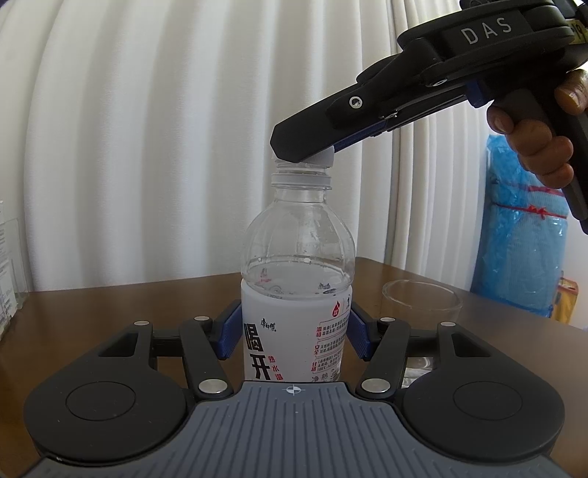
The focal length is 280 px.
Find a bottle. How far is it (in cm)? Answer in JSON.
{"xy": [298, 251], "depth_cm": 12.2}
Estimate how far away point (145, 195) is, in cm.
44.1
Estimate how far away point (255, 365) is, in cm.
13.2
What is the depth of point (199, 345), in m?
0.082
